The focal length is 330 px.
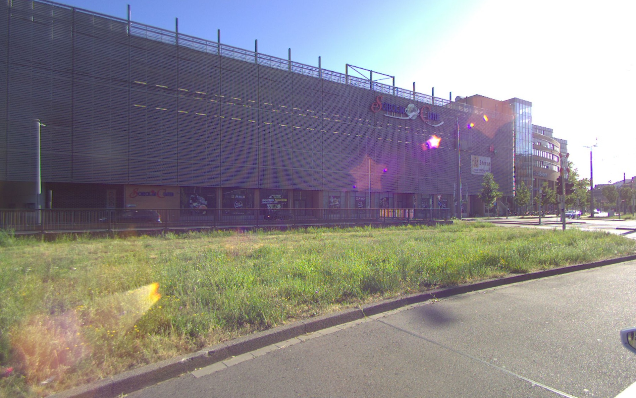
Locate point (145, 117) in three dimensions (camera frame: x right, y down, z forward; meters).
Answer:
(-21.30, -9.75, 39.65)

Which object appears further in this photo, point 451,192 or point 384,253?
point 451,192

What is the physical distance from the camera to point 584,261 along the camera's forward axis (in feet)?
29.2

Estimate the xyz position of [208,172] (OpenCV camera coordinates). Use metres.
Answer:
(-14.84, -3.63, 43.29)

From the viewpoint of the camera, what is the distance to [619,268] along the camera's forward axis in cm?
802

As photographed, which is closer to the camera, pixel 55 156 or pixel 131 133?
pixel 55 156

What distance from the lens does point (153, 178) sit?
40089 millimetres

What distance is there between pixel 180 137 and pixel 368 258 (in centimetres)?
4027

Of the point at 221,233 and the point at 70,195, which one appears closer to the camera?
the point at 221,233

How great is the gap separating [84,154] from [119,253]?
3541 centimetres

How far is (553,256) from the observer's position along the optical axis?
8.59 m

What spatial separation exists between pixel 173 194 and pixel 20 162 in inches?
586

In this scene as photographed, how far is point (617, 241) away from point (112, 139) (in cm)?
4458

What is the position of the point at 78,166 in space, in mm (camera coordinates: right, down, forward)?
(-26911, -3731, 36272)

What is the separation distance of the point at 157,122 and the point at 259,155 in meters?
13.4

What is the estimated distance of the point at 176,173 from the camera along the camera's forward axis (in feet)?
136

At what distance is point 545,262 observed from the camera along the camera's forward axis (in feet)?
26.6

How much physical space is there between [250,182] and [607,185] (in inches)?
2669

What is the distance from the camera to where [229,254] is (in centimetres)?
934

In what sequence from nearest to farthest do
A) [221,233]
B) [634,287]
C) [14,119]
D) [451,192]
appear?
[634,287], [221,233], [14,119], [451,192]

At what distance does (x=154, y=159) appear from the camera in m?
40.3

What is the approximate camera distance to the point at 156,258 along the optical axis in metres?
8.66

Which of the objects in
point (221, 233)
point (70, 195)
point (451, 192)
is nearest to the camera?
point (221, 233)
